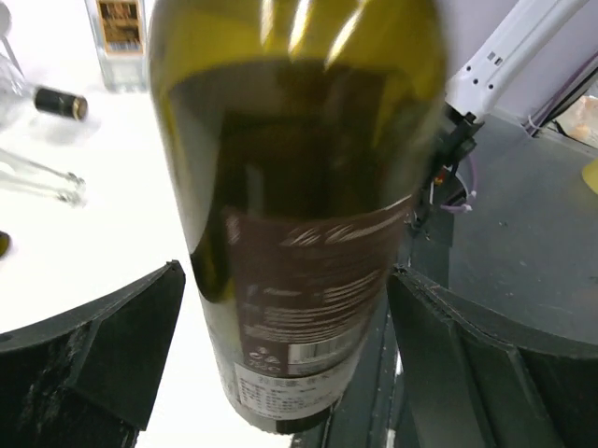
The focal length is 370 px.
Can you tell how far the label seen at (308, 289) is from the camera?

I'd estimate 9.8 centimetres.

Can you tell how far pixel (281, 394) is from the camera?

I'd estimate 14.6 centimetres.

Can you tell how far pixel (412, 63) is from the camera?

I'd estimate 6.9 centimetres.

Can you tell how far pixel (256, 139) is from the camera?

I'd estimate 6.9 centimetres.

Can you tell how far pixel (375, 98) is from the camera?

I'd estimate 6.6 centimetres.

